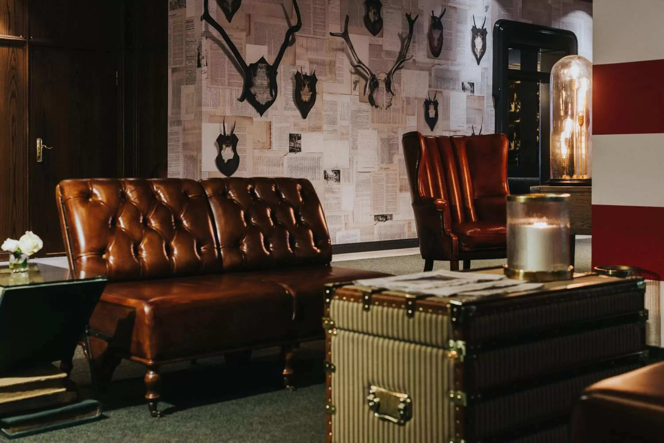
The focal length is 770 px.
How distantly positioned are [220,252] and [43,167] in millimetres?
4188

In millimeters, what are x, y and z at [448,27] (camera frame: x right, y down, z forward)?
(1315, -2192, 8656)

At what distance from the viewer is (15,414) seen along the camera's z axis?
252cm

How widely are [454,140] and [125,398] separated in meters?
3.16

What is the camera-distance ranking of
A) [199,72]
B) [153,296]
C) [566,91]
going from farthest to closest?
[199,72] → [566,91] → [153,296]

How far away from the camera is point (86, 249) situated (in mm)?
3029

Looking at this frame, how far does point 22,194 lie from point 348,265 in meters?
2.97

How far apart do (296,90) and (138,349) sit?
190 inches

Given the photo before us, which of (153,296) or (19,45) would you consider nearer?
(153,296)

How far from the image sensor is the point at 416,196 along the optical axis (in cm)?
495

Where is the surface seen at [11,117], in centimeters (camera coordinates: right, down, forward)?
(-283, -92, 677)

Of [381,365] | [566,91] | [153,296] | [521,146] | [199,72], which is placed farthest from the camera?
[521,146]

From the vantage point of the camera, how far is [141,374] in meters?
3.24

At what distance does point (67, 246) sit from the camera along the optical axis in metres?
3.04

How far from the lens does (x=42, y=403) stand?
2.61m

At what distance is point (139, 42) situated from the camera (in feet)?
24.0

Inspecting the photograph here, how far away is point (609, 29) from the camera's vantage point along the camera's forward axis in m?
3.03

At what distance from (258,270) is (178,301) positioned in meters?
0.80

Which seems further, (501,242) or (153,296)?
(501,242)

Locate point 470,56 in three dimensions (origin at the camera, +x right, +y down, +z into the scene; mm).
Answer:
(1607, -1921, 8930)

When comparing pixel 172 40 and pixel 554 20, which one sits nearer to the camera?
pixel 172 40

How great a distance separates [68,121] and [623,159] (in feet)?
18.0

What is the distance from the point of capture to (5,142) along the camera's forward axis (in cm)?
674
